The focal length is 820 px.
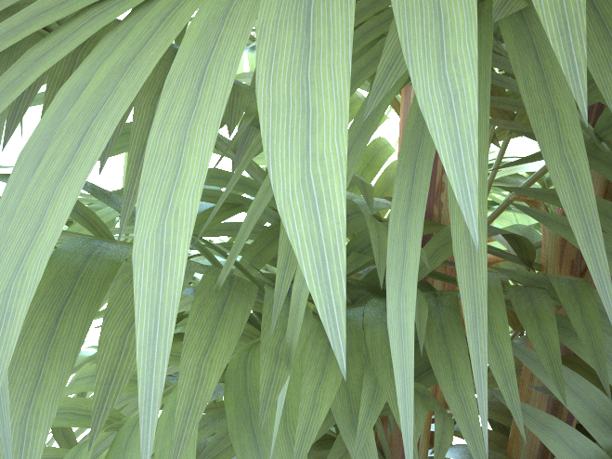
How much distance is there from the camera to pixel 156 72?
8.0 inches

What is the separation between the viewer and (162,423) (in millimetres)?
254

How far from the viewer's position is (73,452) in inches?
10.2

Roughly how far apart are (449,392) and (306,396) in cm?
5

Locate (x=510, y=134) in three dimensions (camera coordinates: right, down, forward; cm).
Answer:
(11, -5, 44)

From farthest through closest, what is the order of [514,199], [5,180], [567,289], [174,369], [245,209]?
[174,369] > [514,199] > [245,209] > [567,289] > [5,180]

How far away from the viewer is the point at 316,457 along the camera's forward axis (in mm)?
396

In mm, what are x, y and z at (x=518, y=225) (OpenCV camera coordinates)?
(145, -3, 559)

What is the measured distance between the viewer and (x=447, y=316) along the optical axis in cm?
29

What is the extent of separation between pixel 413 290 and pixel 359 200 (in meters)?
0.16

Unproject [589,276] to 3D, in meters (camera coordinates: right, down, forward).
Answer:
(0.13, 0.02, 0.38)

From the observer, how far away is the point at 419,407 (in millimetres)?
281

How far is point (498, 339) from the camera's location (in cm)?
27

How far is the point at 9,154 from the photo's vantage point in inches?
58.7

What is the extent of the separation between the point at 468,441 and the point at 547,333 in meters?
0.05

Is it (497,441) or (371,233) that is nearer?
(371,233)

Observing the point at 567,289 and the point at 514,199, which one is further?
the point at 514,199

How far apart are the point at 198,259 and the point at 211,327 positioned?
0.27 meters

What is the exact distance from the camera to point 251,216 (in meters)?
0.23

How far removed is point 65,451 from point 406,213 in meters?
0.16

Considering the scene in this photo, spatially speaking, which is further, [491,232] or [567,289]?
[491,232]

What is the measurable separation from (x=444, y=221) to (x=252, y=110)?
0.49 feet

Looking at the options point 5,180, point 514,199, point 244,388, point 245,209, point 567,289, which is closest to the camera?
point 5,180
